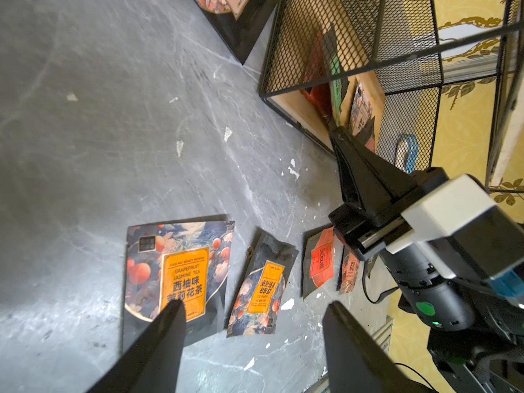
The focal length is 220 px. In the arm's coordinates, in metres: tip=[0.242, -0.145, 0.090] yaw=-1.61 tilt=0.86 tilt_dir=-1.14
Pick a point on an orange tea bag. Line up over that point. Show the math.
Orange tea bag: at (178, 269)
Where the gripper would land: (166, 256)
Error right in the picture ≈ 0.007 m
Error up in the picture ≈ -0.012 m
Picture right, in the arm's axes = (cos(yaw), sin(yaw)) = (cos(-1.61), sin(-1.61)) = (-0.039, -0.999)
Picture up, in the arm's axes = (-sin(yaw), cos(yaw)) = (0.999, -0.039)
Move = error right × picture right + error up × picture up = 0.007 × (-0.039, -0.999) + (-0.012) × (0.999, -0.039) = (-0.012, -0.007) m
Target = tip + move = (0.242, -0.145) + (-0.012, -0.007) = (0.230, -0.152) m
Distance to move = √((-0.012)² + (-0.007)²) = 0.014 m
Already lined up (within 0.02 m)? 0.014 < 0.02, so yes
